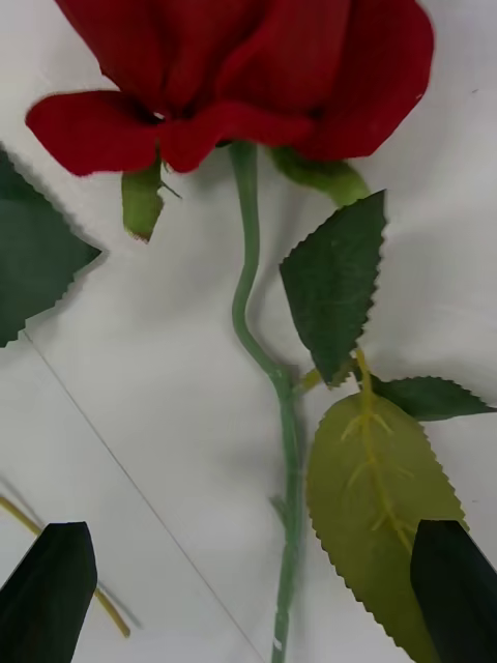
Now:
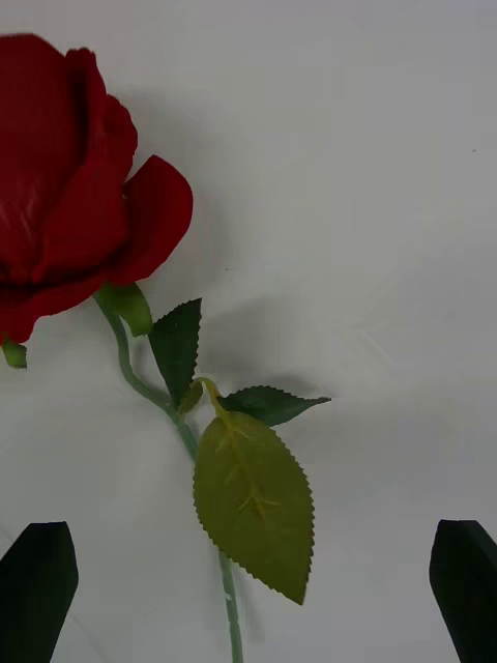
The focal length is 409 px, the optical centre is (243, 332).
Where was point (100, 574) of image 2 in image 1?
[272, 577]
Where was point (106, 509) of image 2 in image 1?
[280, 489]
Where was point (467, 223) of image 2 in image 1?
out of view
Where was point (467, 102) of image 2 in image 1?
out of view
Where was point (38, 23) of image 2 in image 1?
out of view
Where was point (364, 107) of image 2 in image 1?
out of view
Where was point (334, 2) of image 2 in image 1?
out of view
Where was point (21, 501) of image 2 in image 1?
[172, 477]
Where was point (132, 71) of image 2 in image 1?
out of view
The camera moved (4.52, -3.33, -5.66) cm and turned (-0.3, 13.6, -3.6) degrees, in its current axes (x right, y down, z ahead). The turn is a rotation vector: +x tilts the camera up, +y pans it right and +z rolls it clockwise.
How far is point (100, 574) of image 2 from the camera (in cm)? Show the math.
Match in image 1: (272, 577)
Lens distortion: small
Without the rotation = (272, 577) rotated by (0.3, -13.6, 3.6) degrees = (159, 576)
Parallax in x = 159 - 100 = 59 px
Pixels from centre = 159 - 243 = -84 px
Depth = (focal length * move right - pixels from centre * move ahead) / parallax = (409 * 4.52 - (-84) * (-5.66)) / 59 = (1848.68 - 475.44) / 59 = 1373.24 / 59 = 23.3 cm
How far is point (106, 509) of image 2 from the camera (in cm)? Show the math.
Match in image 1: (280, 489)
Lens distortion: small
Without the rotation = (280, 489) rotated by (0.3, -13.6, 3.6) degrees = (172, 487)
Parallax in x = 172 - 106 = 66 px
Pixels from centre = 172 - 243 = -71 px
Depth = (focal length * move right - pixels from centre * move ahead) / parallax = (409 * 4.52 - (-71) * (-5.66)) / 66 = (1848.68 - 401.86) / 66 = 1446.82 / 66 = 21.9 cm
